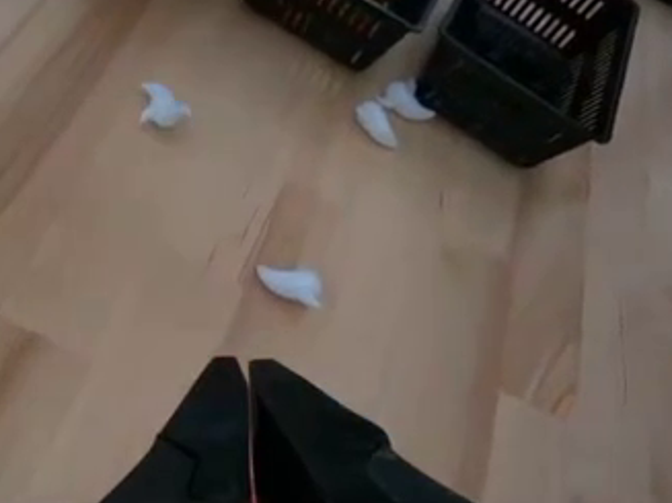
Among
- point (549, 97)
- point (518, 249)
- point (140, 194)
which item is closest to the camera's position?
point (140, 194)

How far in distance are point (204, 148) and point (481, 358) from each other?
0.582 feet

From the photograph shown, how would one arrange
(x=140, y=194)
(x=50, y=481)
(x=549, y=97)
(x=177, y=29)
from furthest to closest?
(x=549, y=97) > (x=177, y=29) > (x=140, y=194) > (x=50, y=481)

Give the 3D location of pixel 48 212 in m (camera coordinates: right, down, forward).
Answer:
(-0.130, -0.018, 0.285)

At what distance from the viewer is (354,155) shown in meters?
0.385

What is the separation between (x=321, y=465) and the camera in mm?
72

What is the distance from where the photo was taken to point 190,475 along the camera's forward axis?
0.212 feet

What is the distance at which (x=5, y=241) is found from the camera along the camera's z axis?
26.9 centimetres

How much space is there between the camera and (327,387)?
307 millimetres

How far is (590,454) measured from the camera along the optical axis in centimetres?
35.6

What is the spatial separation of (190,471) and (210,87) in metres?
0.323

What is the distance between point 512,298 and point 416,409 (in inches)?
3.82

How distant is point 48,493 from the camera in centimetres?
23.1

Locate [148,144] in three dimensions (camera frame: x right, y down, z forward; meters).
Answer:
(-0.094, -0.054, 0.327)

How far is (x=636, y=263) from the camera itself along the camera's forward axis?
443 mm

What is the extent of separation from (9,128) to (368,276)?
0.191m

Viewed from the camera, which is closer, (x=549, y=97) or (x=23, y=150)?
(x=23, y=150)

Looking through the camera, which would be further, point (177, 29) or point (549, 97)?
point (549, 97)

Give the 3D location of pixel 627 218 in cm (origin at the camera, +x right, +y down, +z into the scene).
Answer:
(18.0, -2.0, 46.2)

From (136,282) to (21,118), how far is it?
3.95 inches

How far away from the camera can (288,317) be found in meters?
0.315

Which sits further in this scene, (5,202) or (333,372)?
(333,372)

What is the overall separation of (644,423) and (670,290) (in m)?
0.101
